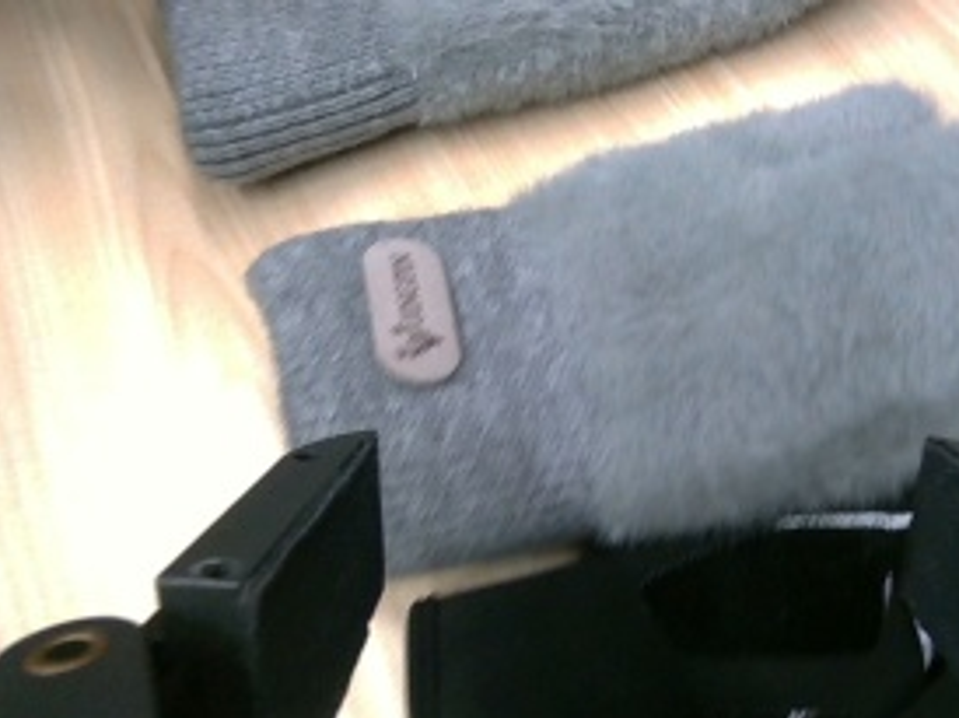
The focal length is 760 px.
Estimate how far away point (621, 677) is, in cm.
14.3
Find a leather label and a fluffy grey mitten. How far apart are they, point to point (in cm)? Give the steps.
Leather label: at (414, 316), depth: about 15.3 cm
Fluffy grey mitten: at (803, 288), depth: about 15.5 cm
Gap across the image: about 7.9 cm
Depth gap = 15.5 - 15.3 = 0.2 cm
Distance = sqrt(gap across the image^2 + depth gap^2) = sqrt(7.9^2 + 0.2^2) = 7.9 cm
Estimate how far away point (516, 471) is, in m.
0.149
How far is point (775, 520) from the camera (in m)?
0.155
